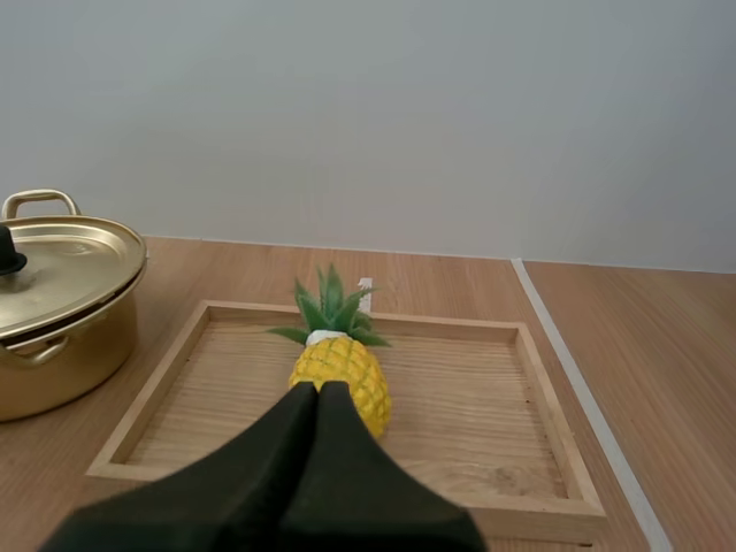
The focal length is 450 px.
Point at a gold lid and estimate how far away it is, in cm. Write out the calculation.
Position in the image: (83, 258)
Opposite edges: (25, 264), (143, 264)
Apparent size = 143 - 25 = 118 px
True size ≈ 7.4 cm
Depth = focal length · true size / apparent size = 450 · 7.4 / 118 = 28.2 cm
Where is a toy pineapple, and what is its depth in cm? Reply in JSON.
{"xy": [336, 336], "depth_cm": 27.4}
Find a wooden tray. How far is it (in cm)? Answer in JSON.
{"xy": [478, 428], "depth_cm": 27.9}
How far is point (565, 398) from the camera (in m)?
0.316
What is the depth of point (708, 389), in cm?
33.1
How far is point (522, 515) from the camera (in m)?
0.219
